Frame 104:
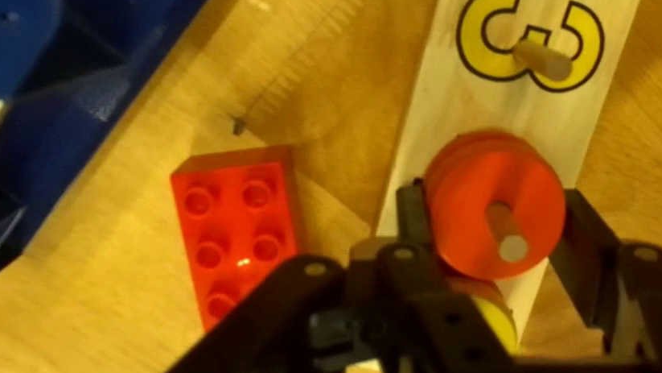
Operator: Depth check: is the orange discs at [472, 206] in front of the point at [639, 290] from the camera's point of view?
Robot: No.
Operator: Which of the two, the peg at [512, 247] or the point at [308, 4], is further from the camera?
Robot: point at [308, 4]
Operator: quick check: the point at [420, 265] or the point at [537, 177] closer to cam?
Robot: point at [420, 265]
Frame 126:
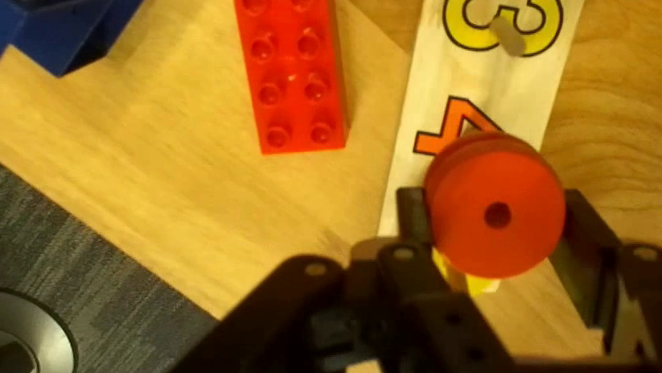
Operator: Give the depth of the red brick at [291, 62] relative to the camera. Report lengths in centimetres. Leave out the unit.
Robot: 20.3
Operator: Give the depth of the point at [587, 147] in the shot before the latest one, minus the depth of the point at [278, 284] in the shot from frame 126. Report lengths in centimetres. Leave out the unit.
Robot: 6.0
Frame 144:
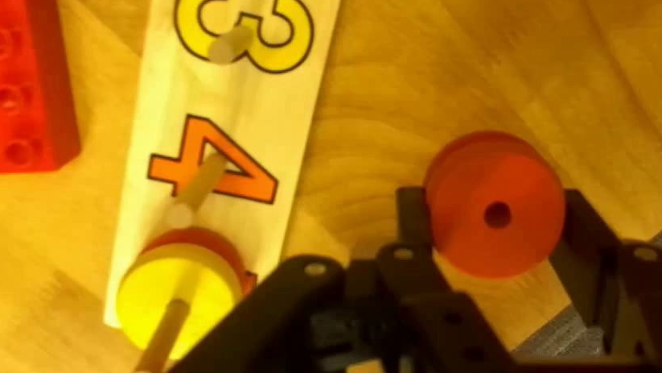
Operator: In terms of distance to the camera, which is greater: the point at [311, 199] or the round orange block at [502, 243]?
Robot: point at [311, 199]
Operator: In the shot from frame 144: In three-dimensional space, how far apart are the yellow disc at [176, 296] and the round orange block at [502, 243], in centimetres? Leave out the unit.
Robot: 9.9
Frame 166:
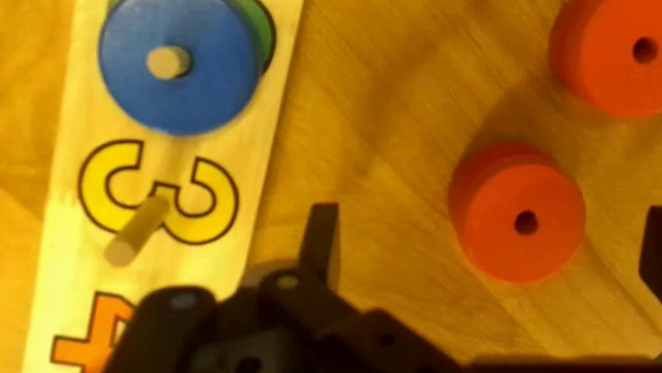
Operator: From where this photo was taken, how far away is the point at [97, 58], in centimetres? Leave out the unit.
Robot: 14.4
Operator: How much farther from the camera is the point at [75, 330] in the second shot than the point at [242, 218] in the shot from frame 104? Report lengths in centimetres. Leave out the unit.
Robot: 132.2
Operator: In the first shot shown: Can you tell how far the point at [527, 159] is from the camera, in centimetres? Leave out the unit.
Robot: 14.9
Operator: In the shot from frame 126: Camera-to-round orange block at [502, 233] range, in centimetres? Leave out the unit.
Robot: 16.4
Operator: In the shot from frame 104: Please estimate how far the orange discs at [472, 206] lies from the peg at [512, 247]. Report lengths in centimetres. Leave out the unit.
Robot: 1.6
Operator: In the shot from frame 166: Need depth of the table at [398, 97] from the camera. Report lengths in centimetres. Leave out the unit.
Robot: 17.0
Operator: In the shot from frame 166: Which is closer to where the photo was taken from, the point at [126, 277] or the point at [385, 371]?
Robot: point at [385, 371]
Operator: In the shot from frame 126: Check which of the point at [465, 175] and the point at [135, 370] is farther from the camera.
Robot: point at [135, 370]
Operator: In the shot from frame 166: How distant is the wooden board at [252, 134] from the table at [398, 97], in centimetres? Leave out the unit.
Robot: 4.3
